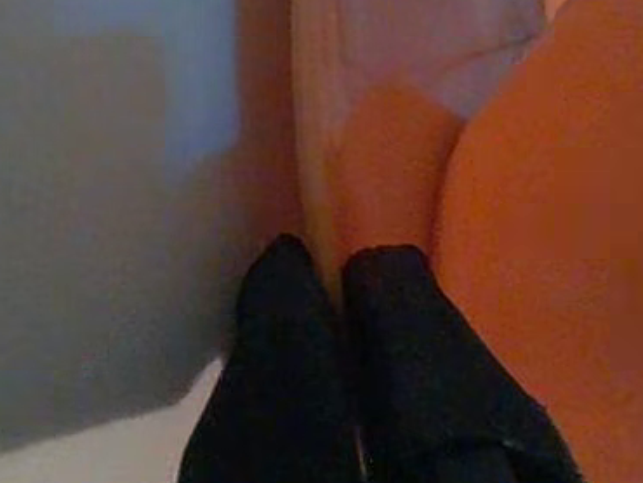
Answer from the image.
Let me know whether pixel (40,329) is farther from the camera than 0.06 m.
Yes.
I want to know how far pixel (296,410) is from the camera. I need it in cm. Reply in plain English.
In camera coordinates, pixel (296,410) has a depth of 6.5 cm.
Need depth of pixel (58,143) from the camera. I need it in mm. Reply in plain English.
The depth of pixel (58,143) is 77 mm.
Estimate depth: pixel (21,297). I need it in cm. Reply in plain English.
The camera sees pixel (21,297) at a depth of 7.6 cm.
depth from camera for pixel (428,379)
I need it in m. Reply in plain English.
Relative to the camera, pixel (428,379) sits at a depth of 0.067 m.
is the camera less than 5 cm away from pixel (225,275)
No.
